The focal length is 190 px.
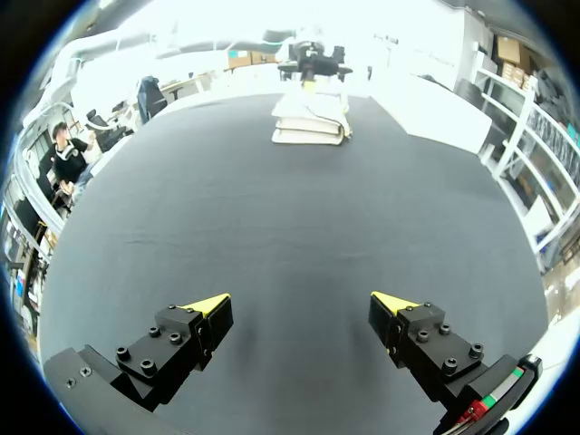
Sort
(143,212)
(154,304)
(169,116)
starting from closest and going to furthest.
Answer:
(154,304), (143,212), (169,116)

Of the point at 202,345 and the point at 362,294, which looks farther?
the point at 362,294

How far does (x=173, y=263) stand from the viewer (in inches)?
7.67

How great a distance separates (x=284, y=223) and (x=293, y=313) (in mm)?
107

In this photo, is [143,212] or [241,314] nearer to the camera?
[241,314]

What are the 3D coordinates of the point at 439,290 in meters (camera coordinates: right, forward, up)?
(0.166, 0.175, -0.077)

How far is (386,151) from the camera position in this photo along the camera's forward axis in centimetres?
33.9

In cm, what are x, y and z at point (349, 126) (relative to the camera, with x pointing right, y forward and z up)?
(11.7, 40.3, 23.5)

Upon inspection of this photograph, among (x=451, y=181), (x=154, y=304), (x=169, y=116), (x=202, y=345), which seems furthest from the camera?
(x=169, y=116)

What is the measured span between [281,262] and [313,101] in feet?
1.206

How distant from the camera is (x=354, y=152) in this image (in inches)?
12.96

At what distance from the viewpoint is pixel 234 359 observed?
0.139 metres

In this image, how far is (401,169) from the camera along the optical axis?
30.4 cm

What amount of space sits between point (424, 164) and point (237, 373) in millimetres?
452

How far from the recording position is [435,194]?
0.886ft

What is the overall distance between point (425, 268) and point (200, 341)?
0.233 m

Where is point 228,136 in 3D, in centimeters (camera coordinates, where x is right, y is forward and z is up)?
(-15.8, 37.4, 19.8)

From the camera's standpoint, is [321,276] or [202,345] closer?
[202,345]

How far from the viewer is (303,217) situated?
237 millimetres

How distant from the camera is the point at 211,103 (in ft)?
1.860

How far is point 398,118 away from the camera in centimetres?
44.5

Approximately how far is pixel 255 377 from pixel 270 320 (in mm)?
60

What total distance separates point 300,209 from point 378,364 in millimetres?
200
